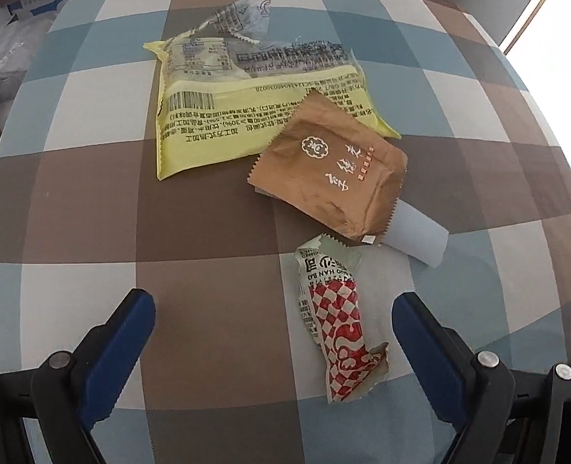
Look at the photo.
Q1. Tell me if the point at [452, 351] is farther away than the point at [95, 172]. Reply YES or NO.
A1. NO

Q2. Quick one: the point at [15, 284] or the point at [199, 65], which is farther out from the camera? Reply in plain English.
A2. The point at [199, 65].

Q3. Roughly how far is the point at [452, 351] from the point at [293, 300] in the actual scene? A rough figure will do. Reply in plain English.
A3. My estimate is 7 centimeters.

Q4. Depth reading at the point at [396, 418]? A rough figure will do. Reply in plain English.
A4. The camera is 12 centimeters from the point at [396, 418].

Q5. If I'm looking through this camera, how far away is the point at [42, 154]? A rough figure will do. Reply in plain English.
A5. That's 13 centimeters.

Q6. From where this photo was taken, how far away is the point at [293, 300]? A rough figure will do. Reply in plain English.
A6. That's 13 centimeters.

Q7. Find the real distance, not the image one, between the point at [95, 172] and the point at [199, 65]. A rough figure will do. Reply in plain English.
A7. Straight line: 8 centimeters.

Q8. Measure how far the point at [42, 154] and the point at [15, 284] are from each other. A rough figure will do. Reply in plain English.
A8. approx 7 centimeters

